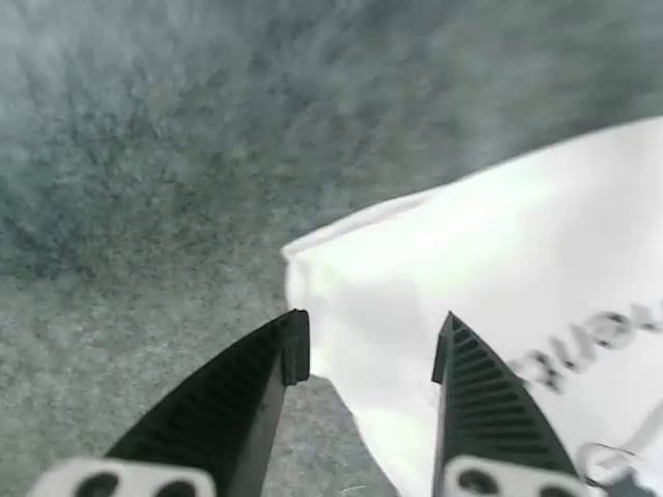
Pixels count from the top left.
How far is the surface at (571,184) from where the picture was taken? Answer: about 14.1 centimetres
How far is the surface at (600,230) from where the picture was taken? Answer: about 14.6 centimetres
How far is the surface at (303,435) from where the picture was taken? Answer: about 19.7 centimetres
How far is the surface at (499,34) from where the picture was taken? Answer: about 12.1 centimetres
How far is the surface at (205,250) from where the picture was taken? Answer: about 15.6 centimetres
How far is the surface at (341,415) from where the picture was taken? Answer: about 19.1 centimetres
